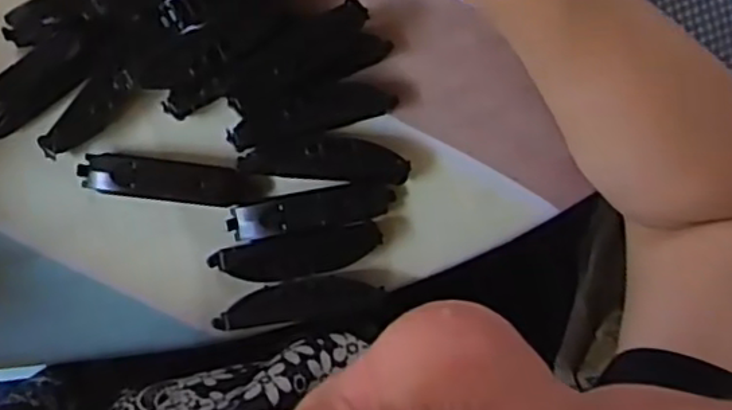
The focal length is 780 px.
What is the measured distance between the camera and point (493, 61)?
386 mm

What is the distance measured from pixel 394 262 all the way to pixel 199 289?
9.8cm

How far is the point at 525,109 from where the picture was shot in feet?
1.282

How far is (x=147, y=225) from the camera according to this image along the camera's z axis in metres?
0.362

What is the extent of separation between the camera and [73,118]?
0.340 meters

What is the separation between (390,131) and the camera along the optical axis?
0.387 metres

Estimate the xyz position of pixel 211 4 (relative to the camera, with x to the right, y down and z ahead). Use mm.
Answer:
(-68, -88, 340)

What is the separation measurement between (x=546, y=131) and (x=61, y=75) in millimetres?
232

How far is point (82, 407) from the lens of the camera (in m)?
0.366

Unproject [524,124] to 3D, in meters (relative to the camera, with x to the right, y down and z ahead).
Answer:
(0.078, -0.040, 0.396)

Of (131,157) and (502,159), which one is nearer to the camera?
(131,157)

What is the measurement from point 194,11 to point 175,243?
10.8 cm

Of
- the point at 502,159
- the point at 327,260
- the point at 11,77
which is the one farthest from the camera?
the point at 502,159

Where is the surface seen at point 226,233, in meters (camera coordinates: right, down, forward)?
(-0.066, 0.013, 0.366)

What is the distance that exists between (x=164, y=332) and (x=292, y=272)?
2.63 inches

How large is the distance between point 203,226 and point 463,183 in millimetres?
133

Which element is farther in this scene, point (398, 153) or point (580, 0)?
point (398, 153)

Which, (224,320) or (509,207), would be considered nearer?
(224,320)

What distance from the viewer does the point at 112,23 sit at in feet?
1.135

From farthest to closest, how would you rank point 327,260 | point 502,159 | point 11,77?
1. point 502,159
2. point 327,260
3. point 11,77

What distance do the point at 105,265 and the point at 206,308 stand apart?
0.168ft

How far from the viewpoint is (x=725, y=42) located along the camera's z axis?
42.9cm

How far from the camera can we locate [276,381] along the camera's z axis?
31.1 cm
